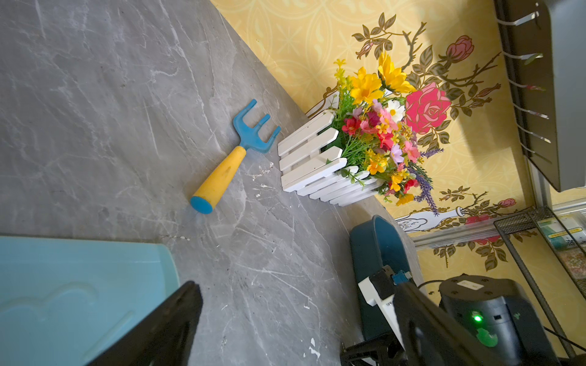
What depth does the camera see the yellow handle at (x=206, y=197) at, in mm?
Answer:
213mm
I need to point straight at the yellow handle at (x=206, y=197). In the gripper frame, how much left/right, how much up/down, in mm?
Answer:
92mm left, 25mm down
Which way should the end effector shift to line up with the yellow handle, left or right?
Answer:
left
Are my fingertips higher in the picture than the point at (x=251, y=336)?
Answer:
yes
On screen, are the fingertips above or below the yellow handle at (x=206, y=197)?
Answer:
below
